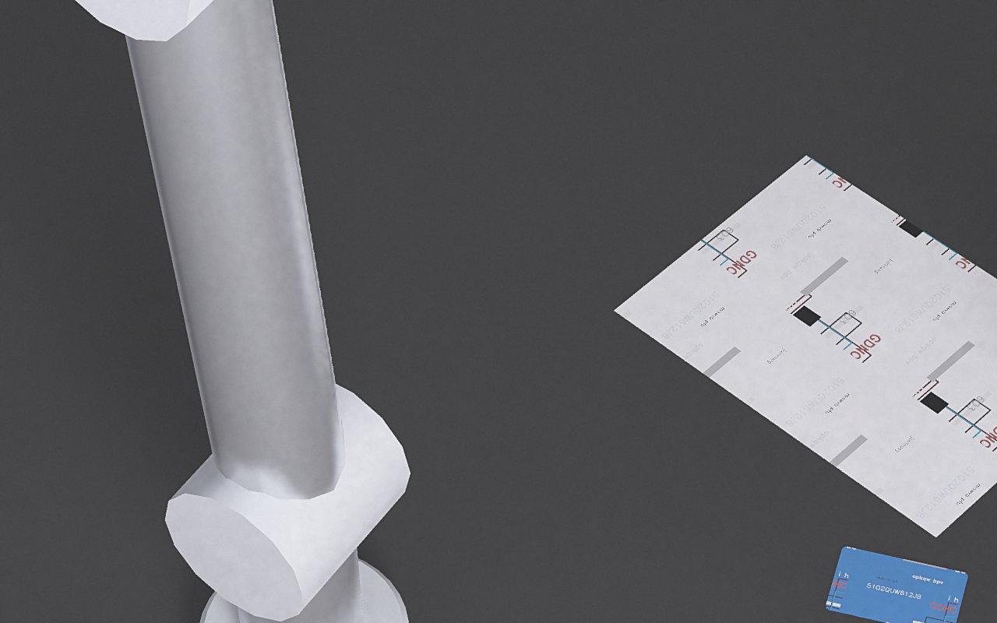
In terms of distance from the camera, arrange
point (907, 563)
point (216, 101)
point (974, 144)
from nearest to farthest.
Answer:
point (216, 101) → point (907, 563) → point (974, 144)

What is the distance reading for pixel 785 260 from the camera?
8.171 feet

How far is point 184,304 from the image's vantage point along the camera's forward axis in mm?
1984

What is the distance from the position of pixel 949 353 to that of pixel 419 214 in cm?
40.2

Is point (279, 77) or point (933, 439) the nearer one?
point (279, 77)

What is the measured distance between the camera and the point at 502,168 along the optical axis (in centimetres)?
255.7

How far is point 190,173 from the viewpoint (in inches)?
73.94

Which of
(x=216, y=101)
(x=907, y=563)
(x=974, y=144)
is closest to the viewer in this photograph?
(x=216, y=101)

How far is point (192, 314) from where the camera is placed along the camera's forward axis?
197.6 cm

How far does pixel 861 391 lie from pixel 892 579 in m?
0.164

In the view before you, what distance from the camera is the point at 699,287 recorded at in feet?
8.120

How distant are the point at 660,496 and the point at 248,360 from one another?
0.456 meters

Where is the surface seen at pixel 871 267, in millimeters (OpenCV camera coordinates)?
(269, -32, 2484)

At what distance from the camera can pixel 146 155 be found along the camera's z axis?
2.574 m

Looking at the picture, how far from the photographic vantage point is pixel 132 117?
2.600 metres

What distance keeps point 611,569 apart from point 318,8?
58.7 centimetres

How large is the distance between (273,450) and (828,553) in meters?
0.456

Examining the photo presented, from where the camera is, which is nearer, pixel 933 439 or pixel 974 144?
pixel 933 439

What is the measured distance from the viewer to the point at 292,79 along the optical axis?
8.608ft

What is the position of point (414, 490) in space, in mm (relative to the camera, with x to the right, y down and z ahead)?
(-57, 123, 2360)

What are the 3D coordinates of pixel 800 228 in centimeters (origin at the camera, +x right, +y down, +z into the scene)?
(22.0, -6.1, 251.1)

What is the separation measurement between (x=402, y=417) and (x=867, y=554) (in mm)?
339

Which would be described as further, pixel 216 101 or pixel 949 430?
pixel 949 430
